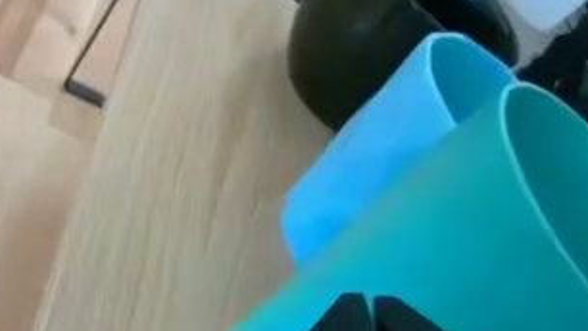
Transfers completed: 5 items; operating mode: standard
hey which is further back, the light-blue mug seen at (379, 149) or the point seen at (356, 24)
The point seen at (356, 24), I'd say.
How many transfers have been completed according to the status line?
5 items
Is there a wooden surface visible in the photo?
Yes, there is.
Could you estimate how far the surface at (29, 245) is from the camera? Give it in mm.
Looks like 351 mm.
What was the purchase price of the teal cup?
The price of the teal cup cannot be determined from the photo.
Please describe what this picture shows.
The picture shows a blue cup and a teal cup tilted in view over a light wooden surface, with a dark rounded object behind them and the dark tips of a gripper at the bottom edge.
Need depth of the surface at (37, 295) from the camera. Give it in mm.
Depth: 336 mm.
